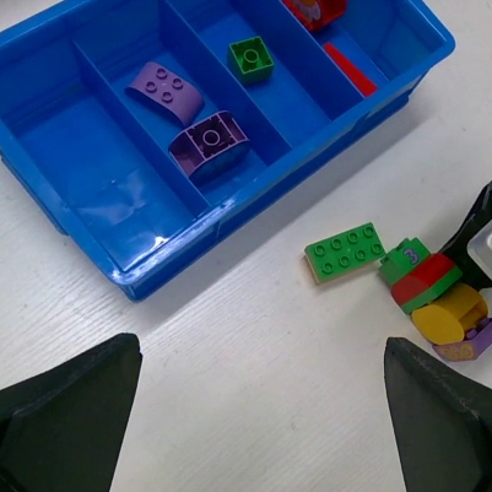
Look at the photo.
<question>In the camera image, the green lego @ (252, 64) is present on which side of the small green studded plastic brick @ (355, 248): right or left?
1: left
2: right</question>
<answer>1: left</answer>
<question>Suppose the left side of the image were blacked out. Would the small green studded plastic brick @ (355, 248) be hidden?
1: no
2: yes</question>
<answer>1: no</answer>
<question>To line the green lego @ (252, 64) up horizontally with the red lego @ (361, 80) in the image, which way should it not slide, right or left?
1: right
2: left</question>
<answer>2: left</answer>
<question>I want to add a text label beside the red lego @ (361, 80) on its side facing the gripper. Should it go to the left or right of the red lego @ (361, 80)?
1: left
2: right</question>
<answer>1: left</answer>
